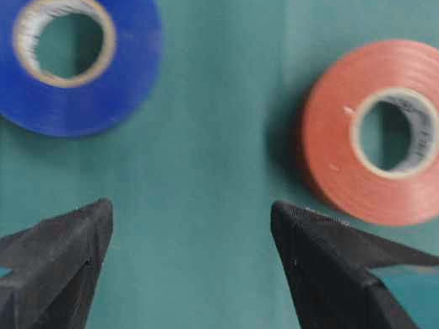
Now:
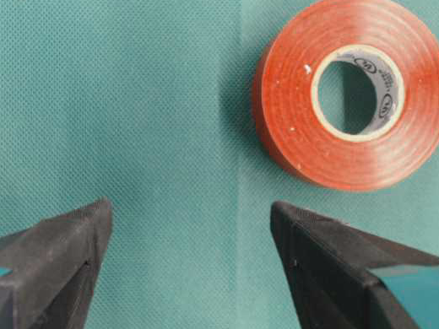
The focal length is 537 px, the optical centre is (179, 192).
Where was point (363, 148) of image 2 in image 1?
[400, 185]
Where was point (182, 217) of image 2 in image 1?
[227, 248]
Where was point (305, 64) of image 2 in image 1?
[345, 105]
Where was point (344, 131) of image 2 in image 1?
[382, 168]
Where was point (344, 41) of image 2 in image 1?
[383, 84]
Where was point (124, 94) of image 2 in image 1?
[174, 132]
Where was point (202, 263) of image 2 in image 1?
[245, 292]
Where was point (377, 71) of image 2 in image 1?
[416, 111]
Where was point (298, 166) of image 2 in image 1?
[338, 201]
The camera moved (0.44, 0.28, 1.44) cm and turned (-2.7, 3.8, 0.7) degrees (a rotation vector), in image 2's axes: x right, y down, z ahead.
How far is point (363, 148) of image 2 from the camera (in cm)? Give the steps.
Match in image 1: (400, 185)
Lens distortion: small
Without the rotation = (400, 185) rotated by (2.7, -3.8, -0.7) degrees = (360, 158)
Disparity in y = 158 - 148 = 10 px
Pixels from centre = 158 - 192 = -34 px
Depth = (focal length · move down - pixels from centre · move ahead) / disparity = (537 · 0.28 - (-34) · 1.44) / 10 = (150.36 - (-48.96)) / 10 = 199.32 / 10 = 19.9 cm
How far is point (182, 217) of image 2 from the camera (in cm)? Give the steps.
Match in image 1: (227, 248)
Lens distortion: small
Without the rotation = (227, 248) rotated by (2.7, -3.8, -0.7) degrees = (192, 222)
Disparity in x = 192 - 182 = 10 px
Pixels from centre = 192 - 179 = 13 px
Depth = (focal length · move right - pixels from centre · move ahead) / disparity = (537 · 0.44 - 13 · 1.44) / 10 = (236.28 - 18.72) / 10 = 217.56 / 10 = 21.8 cm
